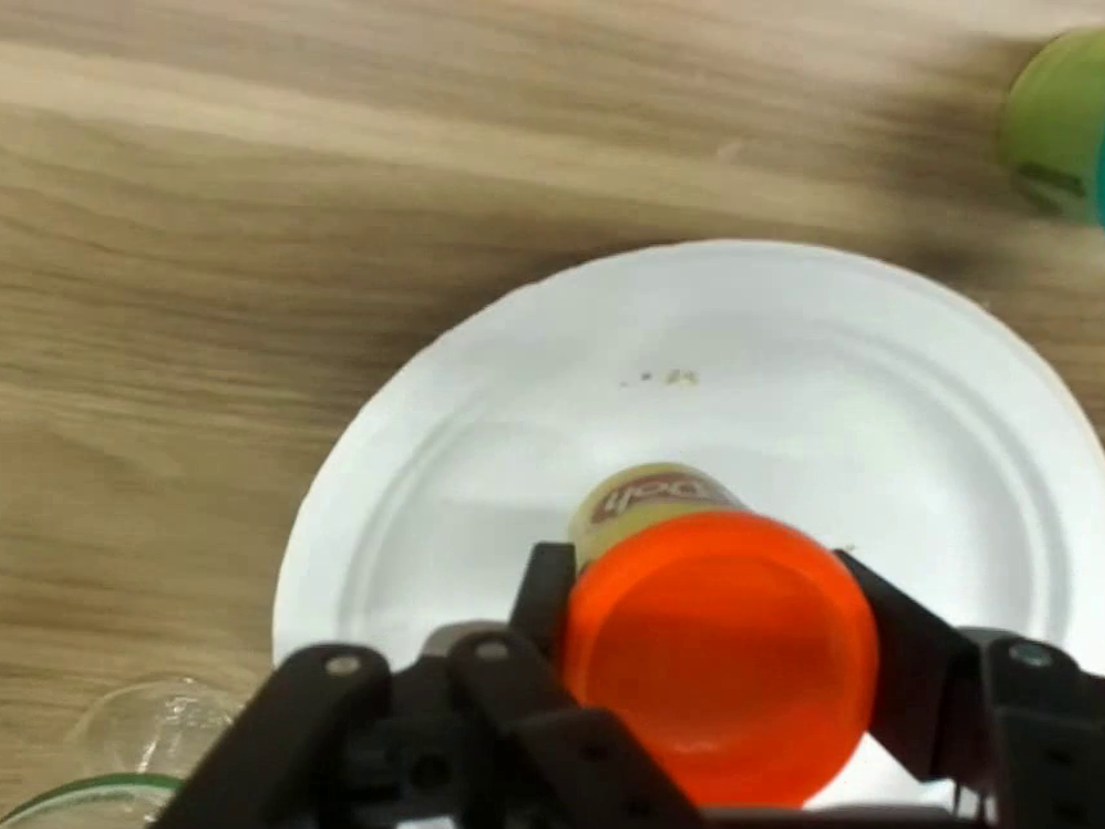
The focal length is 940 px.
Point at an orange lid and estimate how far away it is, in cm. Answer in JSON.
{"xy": [717, 644], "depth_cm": 14.4}
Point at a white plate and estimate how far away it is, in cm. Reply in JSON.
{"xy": [780, 364], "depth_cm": 22.8}
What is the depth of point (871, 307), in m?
0.209
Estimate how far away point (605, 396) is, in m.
0.233
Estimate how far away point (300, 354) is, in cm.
22.8
